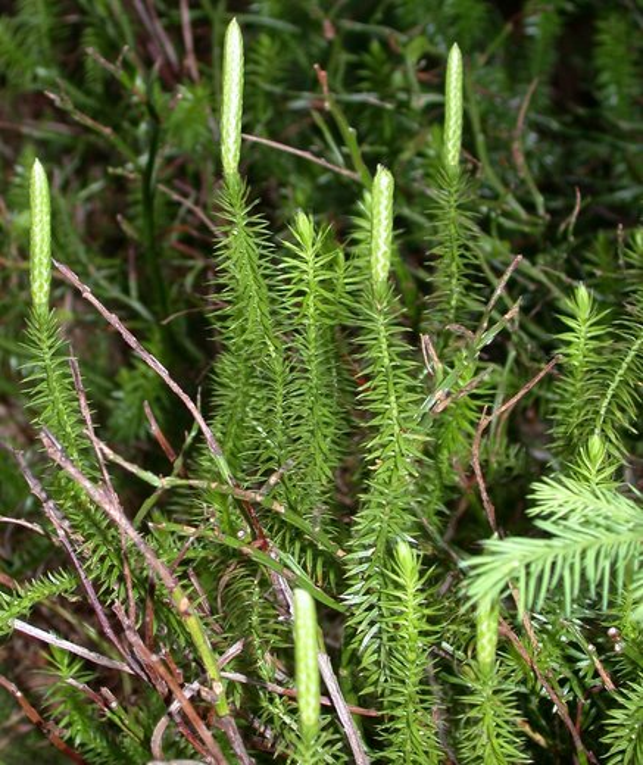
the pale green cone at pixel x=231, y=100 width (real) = 0.4 centimeters.
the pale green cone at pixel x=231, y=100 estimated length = 3.0 centimeters.
